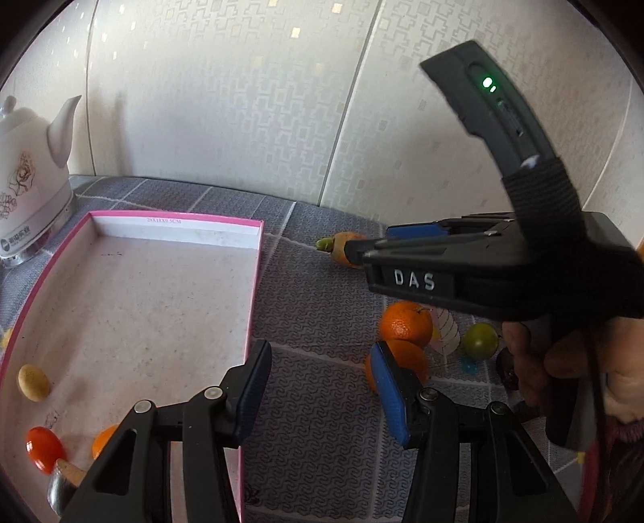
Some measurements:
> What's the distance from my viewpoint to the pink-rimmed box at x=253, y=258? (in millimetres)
195 millimetres
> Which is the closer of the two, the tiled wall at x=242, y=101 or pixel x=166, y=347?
pixel x=166, y=347
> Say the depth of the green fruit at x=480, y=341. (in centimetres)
16.1 centimetres
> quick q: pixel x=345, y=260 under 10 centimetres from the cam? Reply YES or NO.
NO
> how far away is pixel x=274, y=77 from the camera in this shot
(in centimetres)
18.3 centimetres
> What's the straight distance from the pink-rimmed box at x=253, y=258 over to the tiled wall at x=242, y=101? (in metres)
0.174 metres
